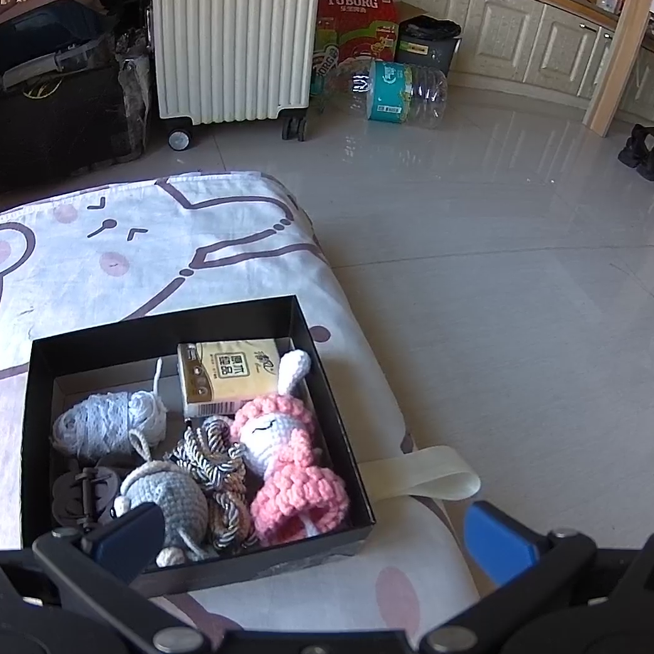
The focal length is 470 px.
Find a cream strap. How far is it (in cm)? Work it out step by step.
Location: (426, 470)
Endpoints: (419, 449), (420, 496)
Size in the image = √((420 − 419)² + (496 − 449)²) = 47 px
Physical size ≈ 3.5 cm
Distance = focal length × physical size ÷ size in the image = 470 × 3.5 ÷ 47 = 35.0 cm
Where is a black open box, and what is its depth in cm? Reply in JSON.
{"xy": [29, 432], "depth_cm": 25.3}
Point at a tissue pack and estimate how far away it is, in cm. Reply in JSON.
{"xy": [231, 376], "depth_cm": 32.5}
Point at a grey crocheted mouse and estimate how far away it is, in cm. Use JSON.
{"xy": [172, 498], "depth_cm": 23.6}
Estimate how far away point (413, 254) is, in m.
0.764
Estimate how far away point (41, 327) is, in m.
0.380
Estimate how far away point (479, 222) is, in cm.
85.6
